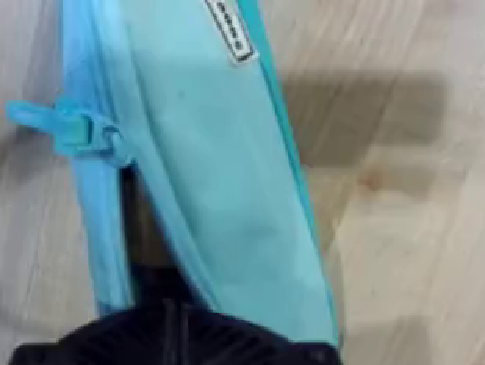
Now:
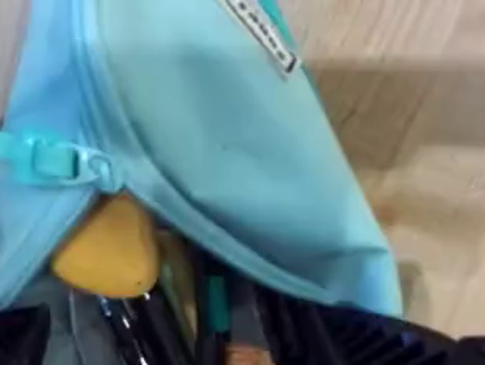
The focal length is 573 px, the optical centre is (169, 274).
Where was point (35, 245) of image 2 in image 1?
moved
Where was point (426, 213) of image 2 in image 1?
[406, 178]
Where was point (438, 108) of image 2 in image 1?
[412, 84]
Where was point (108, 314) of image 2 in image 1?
moved
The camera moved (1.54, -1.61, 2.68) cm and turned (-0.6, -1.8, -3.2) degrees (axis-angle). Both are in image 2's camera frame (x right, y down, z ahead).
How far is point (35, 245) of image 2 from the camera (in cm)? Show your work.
Match in image 1: it moved, so can't triangulate
Depth by eye ≈ 18.8 cm
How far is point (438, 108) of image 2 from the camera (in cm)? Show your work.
Match in image 1: (412, 84)
Lens distortion: small
Without the rotation = (412, 84) rotated by (0.6, 1.8, 3.2) degrees = (445, 89)
Disparity in y = 89 - 108 = -19 px
Pixels from centre = 89 - 274 = -185 px
Depth = (focal length × move down - pixels from centre × move ahead) / disparity = (573 × (-1.61) - (-185) × 2.68) / (-19) = (-922.53 - (-495.8)) / (-19) = -426.73 / (-19) = 22.5 cm
